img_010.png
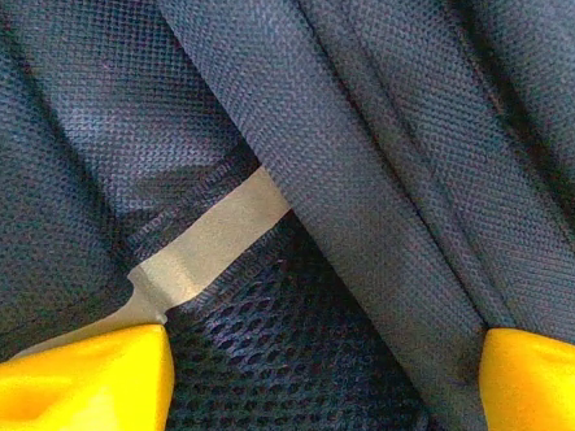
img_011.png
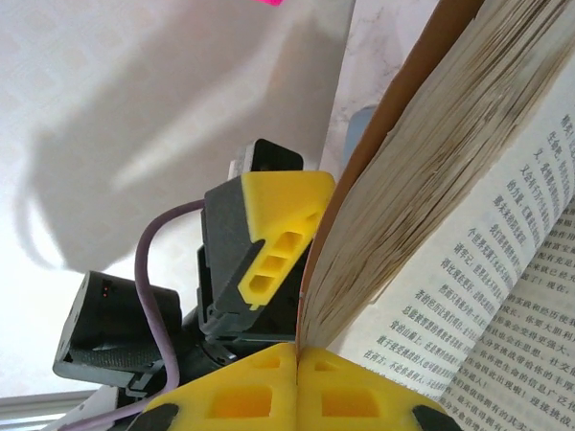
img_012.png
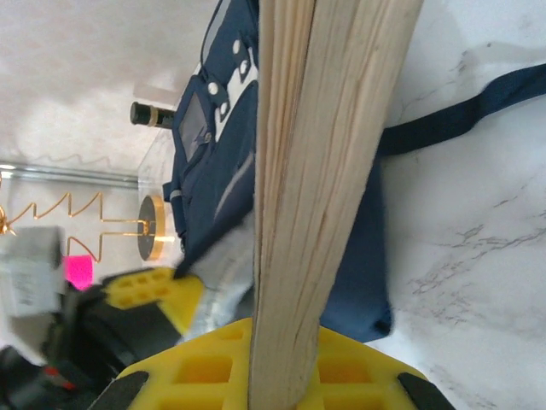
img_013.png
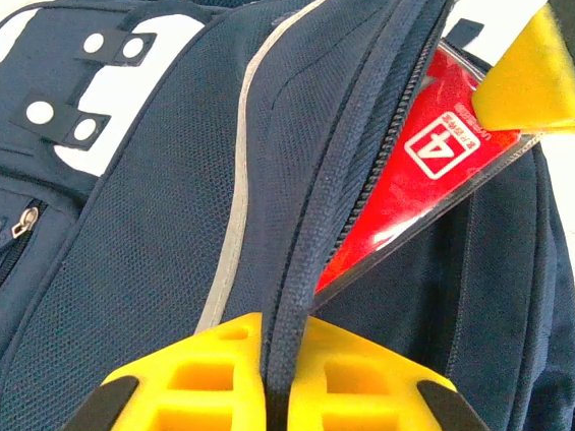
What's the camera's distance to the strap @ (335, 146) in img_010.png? around 8.2 cm
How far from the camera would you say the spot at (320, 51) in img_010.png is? around 7.8 cm
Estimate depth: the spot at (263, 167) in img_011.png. around 24.9 cm
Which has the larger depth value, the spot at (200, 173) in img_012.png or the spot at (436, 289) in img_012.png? the spot at (200, 173) in img_012.png
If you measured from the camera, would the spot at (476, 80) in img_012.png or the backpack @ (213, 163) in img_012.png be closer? the spot at (476, 80) in img_012.png
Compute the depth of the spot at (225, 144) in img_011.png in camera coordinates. around 58.4 cm
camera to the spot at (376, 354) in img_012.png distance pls around 7.1 cm
